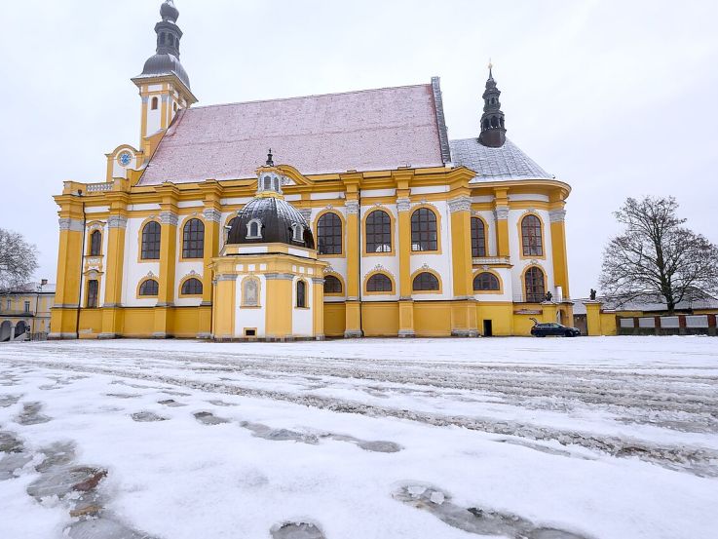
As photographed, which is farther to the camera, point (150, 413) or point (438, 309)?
point (438, 309)

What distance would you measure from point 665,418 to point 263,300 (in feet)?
60.1

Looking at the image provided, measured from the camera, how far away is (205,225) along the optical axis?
2680 cm

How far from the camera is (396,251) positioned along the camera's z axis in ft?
82.2

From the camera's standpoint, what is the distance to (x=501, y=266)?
82.3 feet

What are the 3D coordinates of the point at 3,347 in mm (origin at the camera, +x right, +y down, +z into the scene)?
(-13530, 2959, 16117)

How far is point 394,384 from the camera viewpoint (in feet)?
17.7

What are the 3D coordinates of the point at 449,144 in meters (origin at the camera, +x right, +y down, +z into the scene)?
(6.45, -8.92, 31.25)

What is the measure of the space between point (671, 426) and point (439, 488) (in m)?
2.34

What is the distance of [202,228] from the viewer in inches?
1082

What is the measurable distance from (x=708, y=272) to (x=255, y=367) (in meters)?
32.3

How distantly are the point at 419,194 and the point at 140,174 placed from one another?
19.2 metres

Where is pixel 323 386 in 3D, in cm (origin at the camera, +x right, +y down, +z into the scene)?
(-43, 141, 522)

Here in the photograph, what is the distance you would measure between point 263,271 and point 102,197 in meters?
14.6

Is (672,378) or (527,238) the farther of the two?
(527,238)

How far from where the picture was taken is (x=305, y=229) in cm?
2376

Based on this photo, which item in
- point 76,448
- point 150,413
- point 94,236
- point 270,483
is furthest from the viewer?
point 94,236

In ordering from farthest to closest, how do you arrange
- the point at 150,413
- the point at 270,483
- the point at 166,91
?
the point at 166,91, the point at 150,413, the point at 270,483

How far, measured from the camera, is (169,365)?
26.1 ft

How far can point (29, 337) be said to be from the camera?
4088 centimetres

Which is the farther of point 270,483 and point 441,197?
point 441,197

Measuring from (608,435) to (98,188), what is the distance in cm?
3271

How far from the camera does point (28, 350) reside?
13.3m
